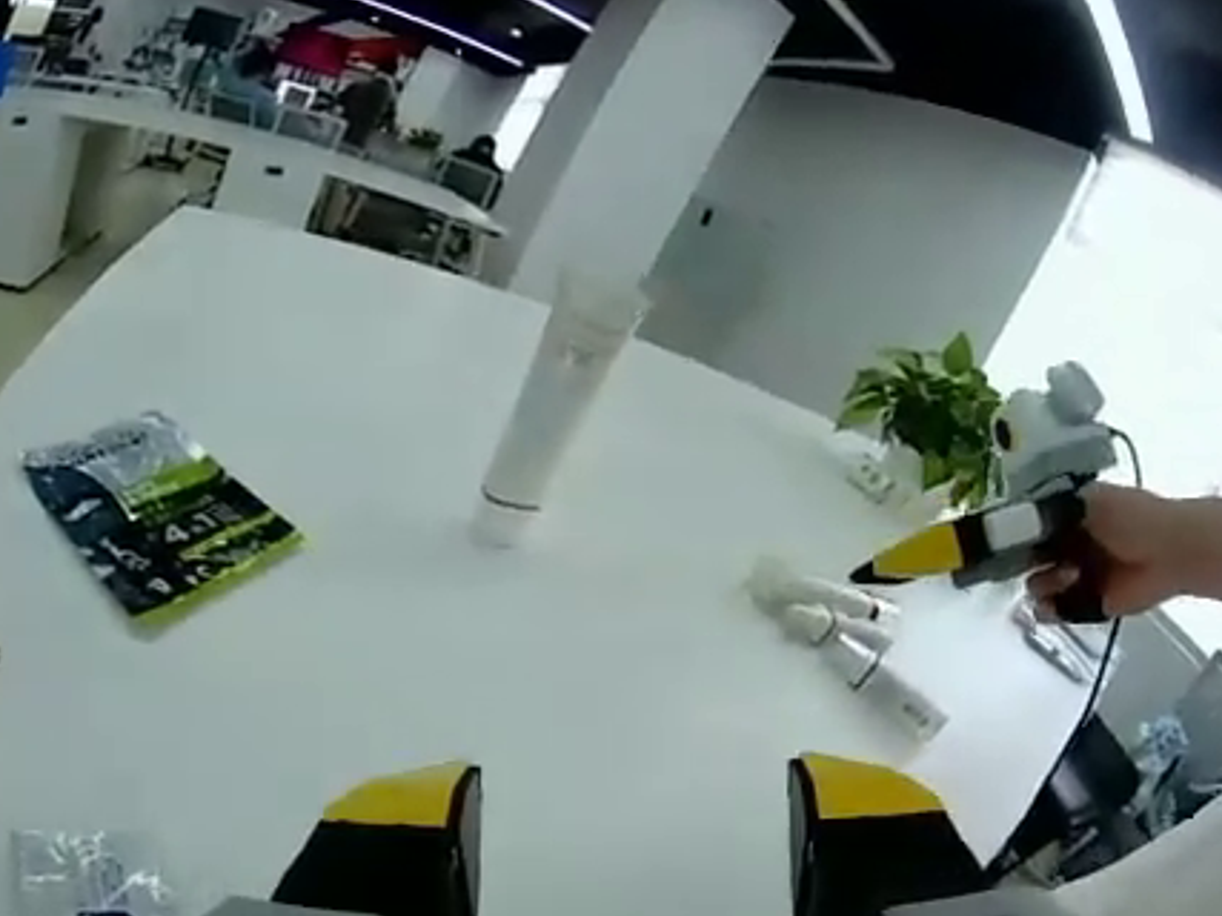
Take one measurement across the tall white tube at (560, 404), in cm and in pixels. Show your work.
Real size ≈ 15.6 cm
Edges: (518, 511), (608, 282)
Size in the image = sqrt((608 - 518)^2 + (511 - 282)^2) = 246 px
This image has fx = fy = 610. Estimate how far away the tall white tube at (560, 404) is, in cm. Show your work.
Distance from the camera = focal length * real size / size in the image = 610 * 15.6 / 246 = 38.7 cm
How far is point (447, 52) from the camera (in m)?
4.695
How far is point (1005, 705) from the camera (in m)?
0.576
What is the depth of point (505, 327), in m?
0.899
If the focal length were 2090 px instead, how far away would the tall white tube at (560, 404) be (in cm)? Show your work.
Distance from the camera = focal length * real size / size in the image = 2090 * 15.6 / 246 = 132.5 cm
